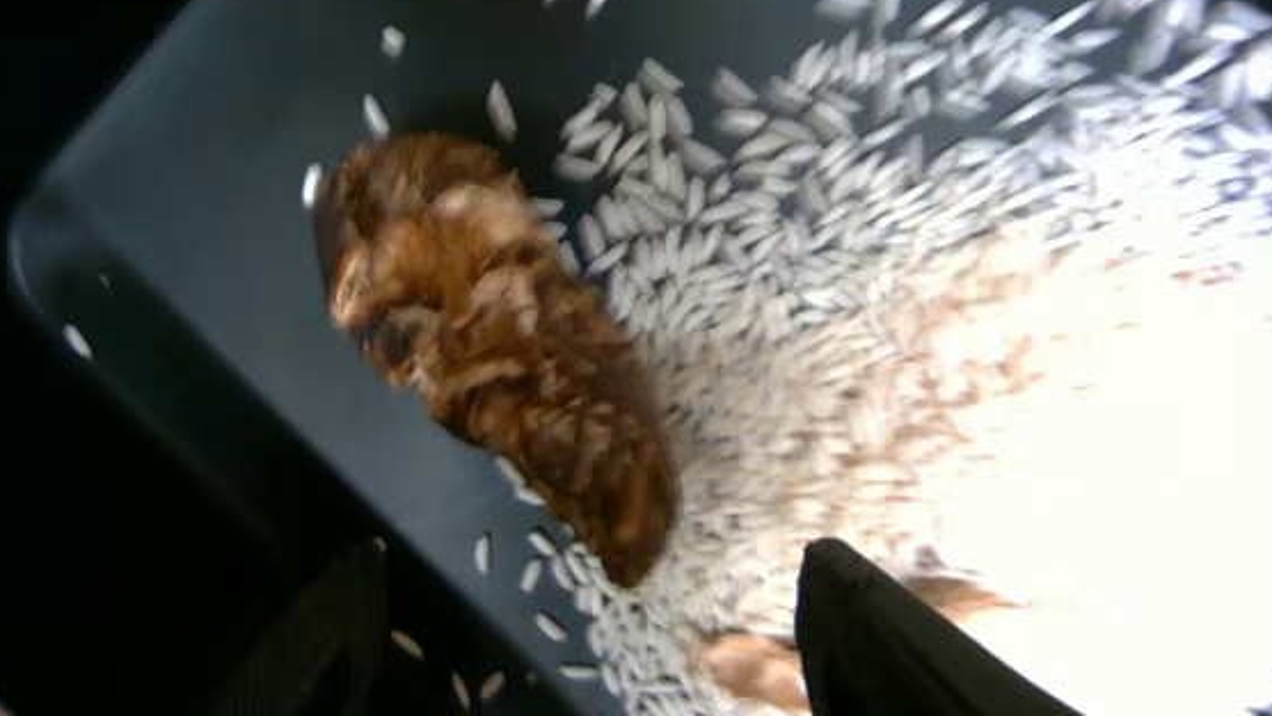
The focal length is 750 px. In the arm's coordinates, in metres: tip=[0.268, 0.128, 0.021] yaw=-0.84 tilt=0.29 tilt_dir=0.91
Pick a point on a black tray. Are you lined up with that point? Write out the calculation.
Black tray: at (163, 239)
Where the gripper would land: (587, 569)
Offset right in the image ≈ -0.069 m
Offset up in the image ≈ 0.039 m
Image right, in the arm's axes = (cos(yaw), sin(yaw)) = (cos(-0.84), sin(-0.84)) = (0.667, -0.745)
Image up, in the arm's axes = (-sin(yaw), cos(yaw)) = (0.745, 0.667)
Move = offset right × image right + offset up × image up = -0.069 × (0.667, -0.745) + 0.039 × (0.745, 0.667) = (-0.017, 0.077) m
Target = tip + move = (0.268, 0.128) + (-0.017, 0.077) = (0.251, 0.205) m
Length of the move = √((-0.017)² + 0.077²) = 0.079 m
Lined up (within 0.02 m)? 0.079 ≥ 0.02, so no
